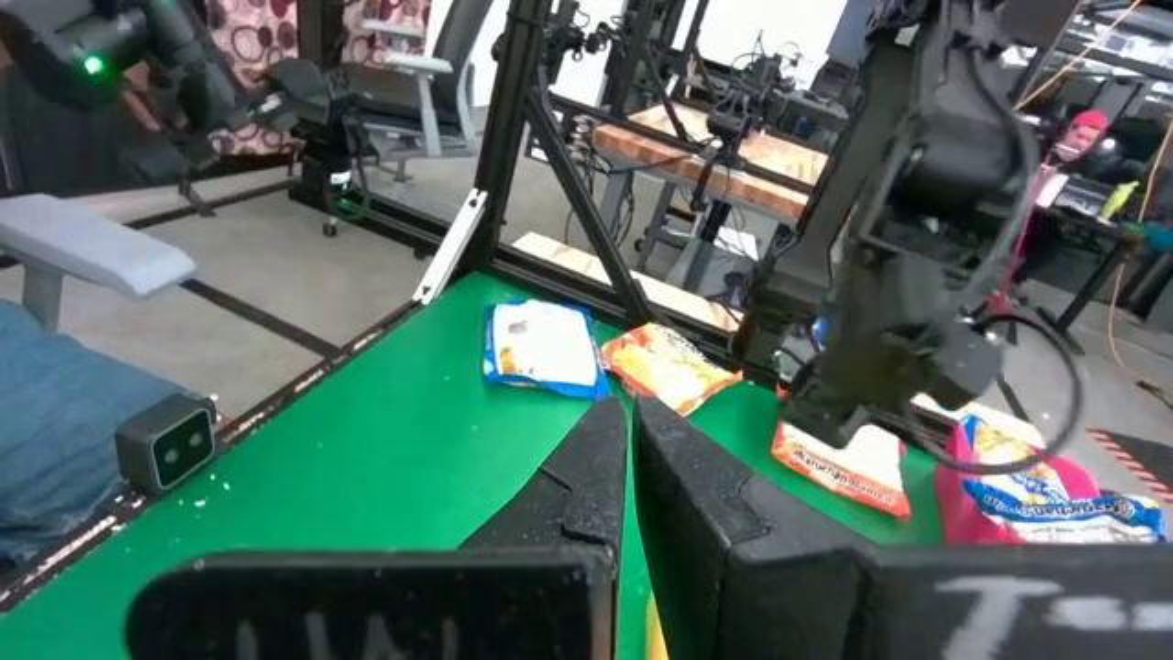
how wide would u say the blue packet at (539, 336) is
Tell me briefly.
=> Maybe 11.6 centimeters.
What's the camera's distance to the orange Maruchan packet at (657, 363)? Answer in a sentence.
=> Its depth is about 61.4 centimeters.
